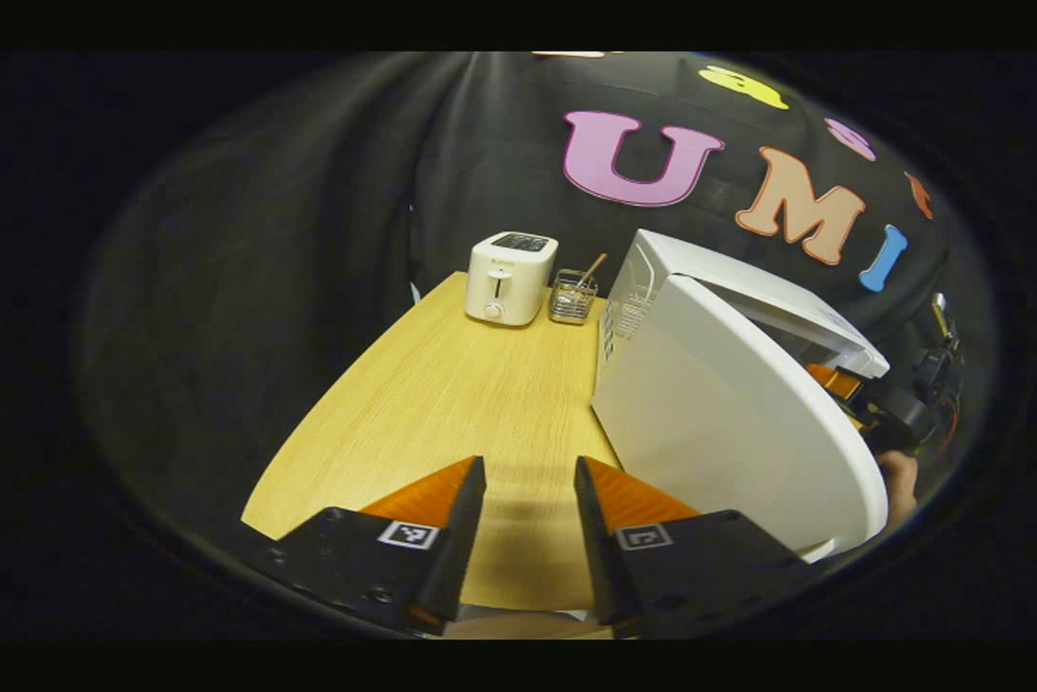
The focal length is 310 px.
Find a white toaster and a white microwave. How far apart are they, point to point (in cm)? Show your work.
White toaster: at (511, 258), depth ≈ 43.7 cm
White microwave: at (733, 433), depth ≈ 16.7 cm
Difference in the image plane ≈ 27.7 cm
Depth difference = 43.7 − 16.7 = 27.0 cm
Distance = √(difference in the image plane² + depth difference²) = √(27.7² + 27.0²) = 38.7 cm
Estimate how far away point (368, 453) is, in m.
0.278
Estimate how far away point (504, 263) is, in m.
0.440
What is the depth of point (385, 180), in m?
0.469
